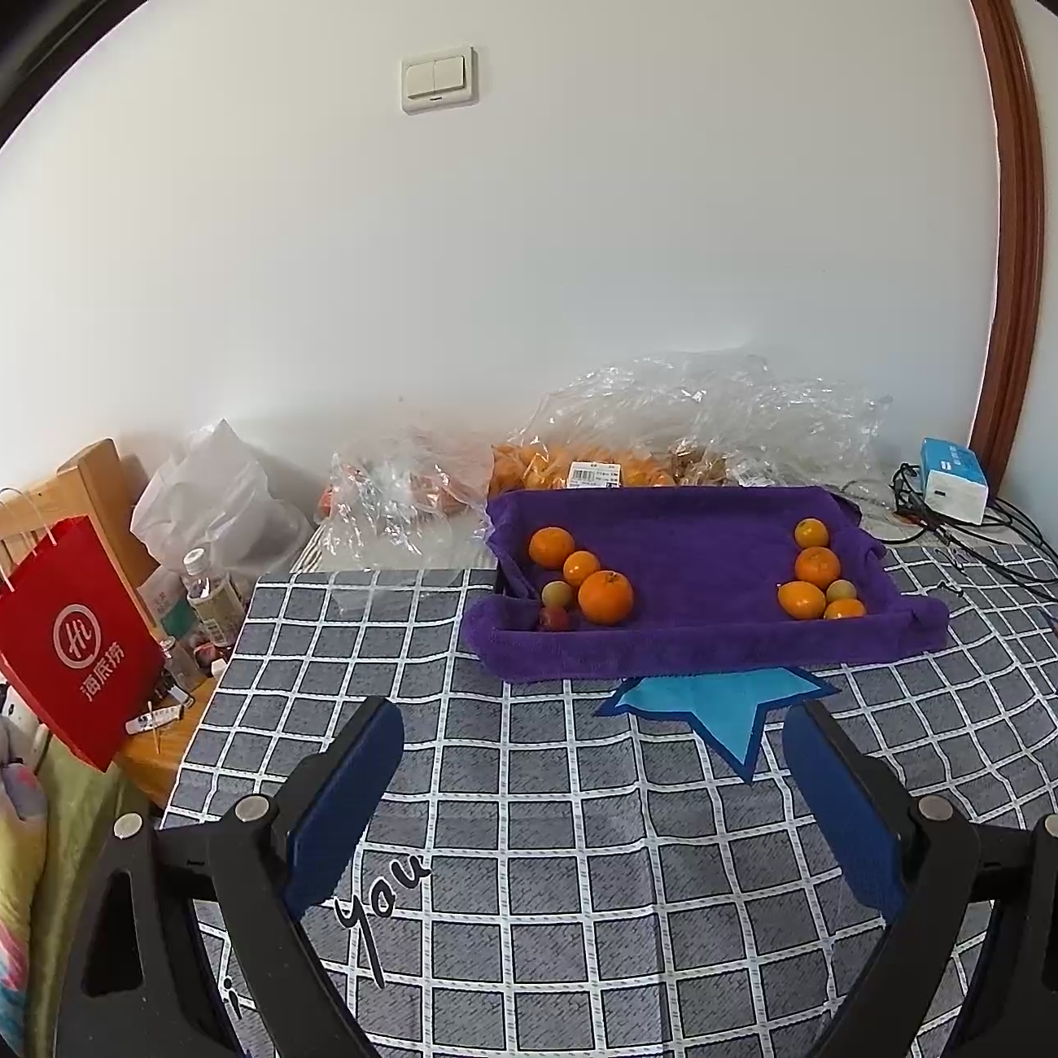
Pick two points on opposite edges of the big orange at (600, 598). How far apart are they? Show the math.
True size ~ 4.2 cm
Edges: (577, 598), (633, 598)
Apparent size = 633 - 577 = 56 px
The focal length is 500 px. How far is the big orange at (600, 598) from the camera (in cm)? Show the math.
Distance from the camera = focal length * true size / apparent size = 500 * 4.2 / 56 = 37.5 cm
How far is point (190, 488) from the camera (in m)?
0.440
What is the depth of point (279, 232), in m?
0.445
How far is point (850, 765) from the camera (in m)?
0.081
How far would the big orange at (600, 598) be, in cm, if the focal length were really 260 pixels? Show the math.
Distance from the camera = focal length * true size / apparent size = 260 * 4.2 / 56 = 19.5 cm
